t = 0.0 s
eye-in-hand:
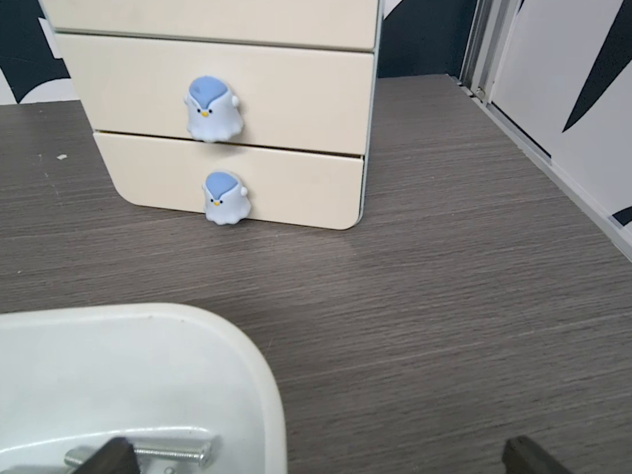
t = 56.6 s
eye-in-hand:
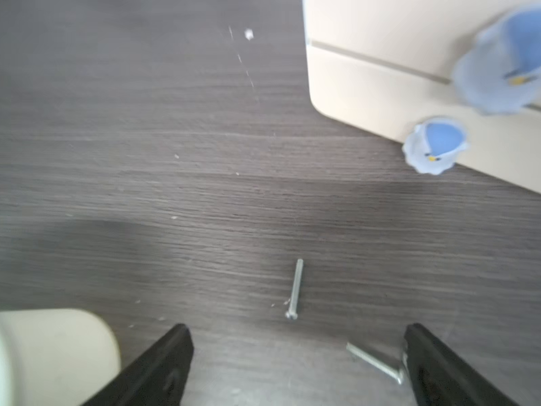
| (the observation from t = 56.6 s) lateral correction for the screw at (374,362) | right |
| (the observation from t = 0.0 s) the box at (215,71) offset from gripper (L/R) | 2.4in to the left |
